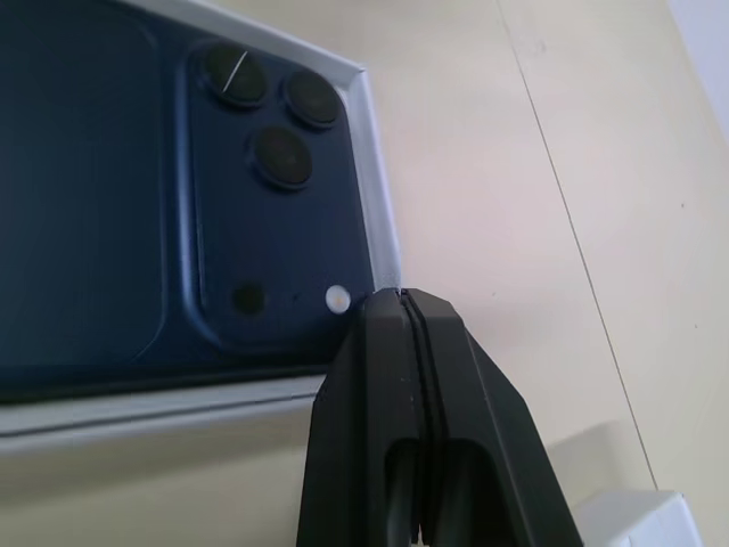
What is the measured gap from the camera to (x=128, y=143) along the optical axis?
0.085 m

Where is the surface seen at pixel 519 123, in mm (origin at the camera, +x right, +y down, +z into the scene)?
(80, -74, 221)

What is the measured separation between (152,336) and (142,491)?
0.087ft

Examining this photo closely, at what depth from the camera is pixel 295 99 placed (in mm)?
108

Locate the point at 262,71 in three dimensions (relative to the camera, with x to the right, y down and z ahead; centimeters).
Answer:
(-2.3, -4.7, 10.5)

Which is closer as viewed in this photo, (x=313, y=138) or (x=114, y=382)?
(x=114, y=382)

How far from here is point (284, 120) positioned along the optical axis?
107mm

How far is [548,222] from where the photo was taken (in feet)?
0.671

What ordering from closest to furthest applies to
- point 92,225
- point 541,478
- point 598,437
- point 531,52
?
point 541,478 < point 92,225 < point 598,437 < point 531,52

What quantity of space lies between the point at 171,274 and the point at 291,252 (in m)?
0.024

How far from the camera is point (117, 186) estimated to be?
0.081m

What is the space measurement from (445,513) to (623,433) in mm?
156

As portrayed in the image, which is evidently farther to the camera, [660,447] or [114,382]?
[660,447]

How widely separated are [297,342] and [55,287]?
0.042 meters

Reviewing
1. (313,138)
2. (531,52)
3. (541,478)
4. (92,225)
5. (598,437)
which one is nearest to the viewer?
(541,478)

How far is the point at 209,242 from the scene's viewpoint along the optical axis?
0.085 metres

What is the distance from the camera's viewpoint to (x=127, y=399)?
7.4 cm

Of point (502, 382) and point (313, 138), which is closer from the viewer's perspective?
point (502, 382)

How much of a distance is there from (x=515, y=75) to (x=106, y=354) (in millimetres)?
237

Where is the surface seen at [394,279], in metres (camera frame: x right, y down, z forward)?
(0.010, 0.002, 0.120)

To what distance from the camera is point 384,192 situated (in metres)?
0.126

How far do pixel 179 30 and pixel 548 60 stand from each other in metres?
0.239

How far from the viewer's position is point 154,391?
2.97 inches
